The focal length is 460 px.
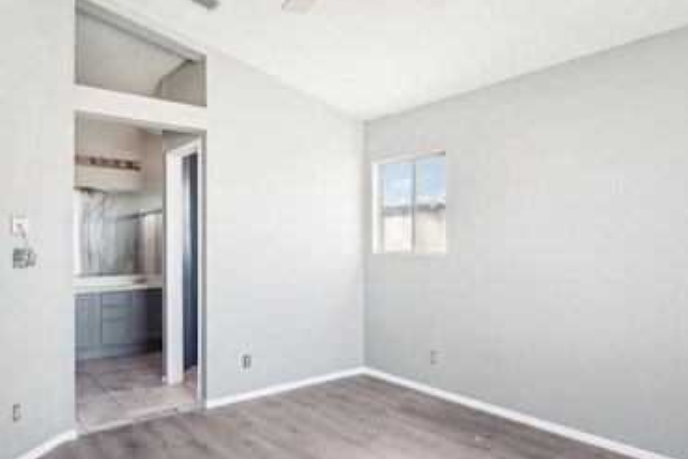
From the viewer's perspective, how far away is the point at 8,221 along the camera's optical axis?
2.73 meters

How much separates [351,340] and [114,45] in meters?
3.74

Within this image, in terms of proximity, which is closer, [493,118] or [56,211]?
[56,211]

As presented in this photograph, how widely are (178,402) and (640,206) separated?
3.91m

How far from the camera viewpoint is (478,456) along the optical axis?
3.10 m

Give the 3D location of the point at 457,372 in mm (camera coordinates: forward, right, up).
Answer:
(4183, 1007, -1282)

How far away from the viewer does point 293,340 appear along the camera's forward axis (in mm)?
4513

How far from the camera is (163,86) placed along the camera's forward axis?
4.84 m

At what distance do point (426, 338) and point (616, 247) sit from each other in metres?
1.88

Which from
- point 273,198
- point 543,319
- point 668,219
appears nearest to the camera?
point 668,219

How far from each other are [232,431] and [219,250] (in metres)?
1.48

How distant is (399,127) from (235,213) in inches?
75.4

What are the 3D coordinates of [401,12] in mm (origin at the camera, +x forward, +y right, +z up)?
(3172, 382, 1475)

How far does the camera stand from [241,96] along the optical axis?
4.20 m

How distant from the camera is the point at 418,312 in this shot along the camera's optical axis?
4554mm

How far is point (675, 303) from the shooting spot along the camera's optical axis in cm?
296

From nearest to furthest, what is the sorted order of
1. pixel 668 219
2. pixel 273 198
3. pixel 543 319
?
pixel 668 219, pixel 543 319, pixel 273 198

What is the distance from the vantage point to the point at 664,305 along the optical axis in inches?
118

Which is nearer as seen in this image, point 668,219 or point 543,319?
point 668,219

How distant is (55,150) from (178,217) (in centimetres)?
156

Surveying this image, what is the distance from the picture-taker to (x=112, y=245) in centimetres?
592

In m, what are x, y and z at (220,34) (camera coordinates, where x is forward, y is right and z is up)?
(3.78, -1.02, 1.60)

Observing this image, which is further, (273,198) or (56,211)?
(273,198)
